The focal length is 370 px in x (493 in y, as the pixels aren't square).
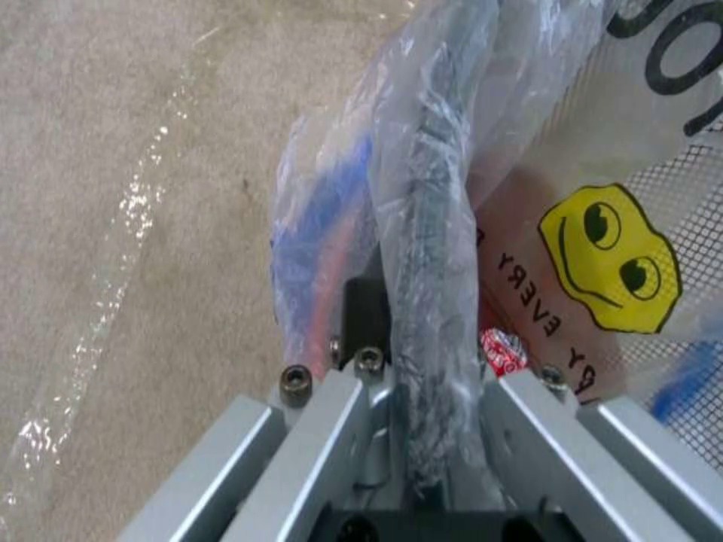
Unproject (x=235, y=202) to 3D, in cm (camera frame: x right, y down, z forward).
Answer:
(-15.7, -6.3, 45.7)

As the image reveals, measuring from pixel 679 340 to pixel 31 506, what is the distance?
1.600 feet

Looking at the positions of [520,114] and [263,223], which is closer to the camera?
[520,114]

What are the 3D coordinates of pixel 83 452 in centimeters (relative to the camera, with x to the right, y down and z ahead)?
(-26.1, 12.7, 34.4)

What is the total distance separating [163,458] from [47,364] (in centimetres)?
13.5

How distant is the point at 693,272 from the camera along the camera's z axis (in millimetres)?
173

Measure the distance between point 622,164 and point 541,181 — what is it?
0.121 ft

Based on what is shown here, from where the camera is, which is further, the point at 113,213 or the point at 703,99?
the point at 113,213

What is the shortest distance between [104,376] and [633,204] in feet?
1.457

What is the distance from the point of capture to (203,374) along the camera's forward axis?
0.387 m

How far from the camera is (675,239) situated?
0.566 ft

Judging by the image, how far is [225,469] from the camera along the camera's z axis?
73mm

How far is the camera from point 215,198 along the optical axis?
454 millimetres

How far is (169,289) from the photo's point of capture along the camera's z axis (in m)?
0.408

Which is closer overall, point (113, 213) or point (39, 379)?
point (39, 379)

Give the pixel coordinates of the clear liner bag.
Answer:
(429, 226)

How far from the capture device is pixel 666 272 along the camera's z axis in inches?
7.08

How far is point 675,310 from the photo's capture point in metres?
0.182
